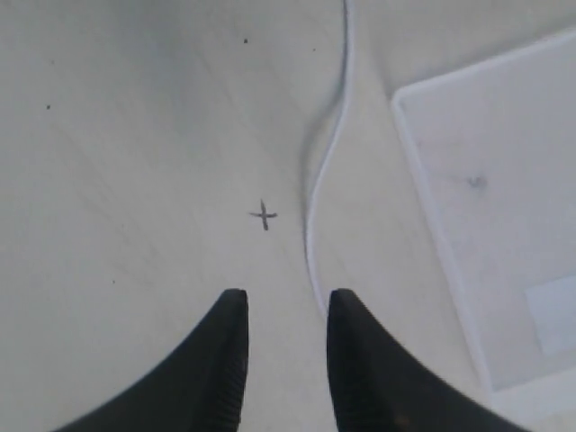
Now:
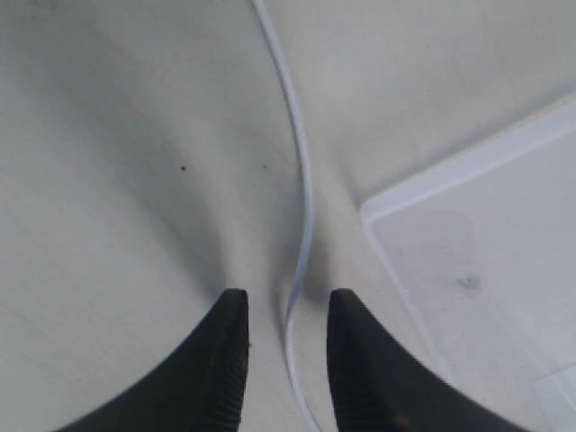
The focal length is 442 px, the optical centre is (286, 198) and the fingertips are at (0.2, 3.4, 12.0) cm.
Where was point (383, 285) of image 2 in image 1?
[402, 175]
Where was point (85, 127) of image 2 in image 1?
out of view
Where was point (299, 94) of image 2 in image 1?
out of view
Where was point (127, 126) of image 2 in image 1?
out of view
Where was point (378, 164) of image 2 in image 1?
[412, 60]
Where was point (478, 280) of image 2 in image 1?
[485, 181]
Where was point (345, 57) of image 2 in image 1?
out of view
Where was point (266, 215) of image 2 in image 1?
[309, 95]
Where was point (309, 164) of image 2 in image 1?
[353, 53]
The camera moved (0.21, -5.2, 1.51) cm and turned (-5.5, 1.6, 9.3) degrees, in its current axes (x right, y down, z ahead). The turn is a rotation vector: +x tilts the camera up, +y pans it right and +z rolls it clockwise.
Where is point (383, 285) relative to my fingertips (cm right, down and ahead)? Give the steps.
Same point in image 1: (402, 175)
Lens distortion: small
Corrected for the turn = (402, 175) rotated by (5.5, -1.6, -9.3) degrees = (382, 115)
Parallax in y = 115 - 285 = -170 px
Pixels from centre = 115 - 198 = -83 px
Depth = (focal length * move down - pixels from centre * move ahead) / parallax = (442 * (-5.2) - (-83) * 1.51) / (-170) = (-2298.4 - (-125.33)) / (-170) = -2173.07 / (-170) = 12.8 cm
Right of the camera = (x - centre x) * depth / focal length = (383 - 286) * 12.8 / 442 = 2.8 cm
Down from the camera = (y - centre y) * depth / focal length = (285 - 198) * 12.8 / 442 = 2.5 cm
From the fingertips = (right, down, depth) - fingertips = (2.8, 2.5, 12.8) - (0.2, 3.4, 12.0) = (2.6, -0.9, 0.8) cm
If I closed now, would that point be between the fingertips? maybe
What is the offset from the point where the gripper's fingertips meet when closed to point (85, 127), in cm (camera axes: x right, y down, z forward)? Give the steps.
Same point in image 1: out of view, so can't triangulate
Estimated depth: about 11.9 cm
Right of the camera = (x - centre x) * depth / focal length = (85 - 286) * 11.9 / 442 = -5.4 cm
Down from the camera = (y - centre y) * depth / focal length = (127 - 198) * 11.9 / 442 = -1.9 cm
From the fingertips = (right, down, depth) - fingertips = (-5.4, -1.9, 11.9) - (0.2, 3.4, 12.0) = (-5.6, -5.3, -0.1) cm
If I closed now, would that point be between the fingertips? no
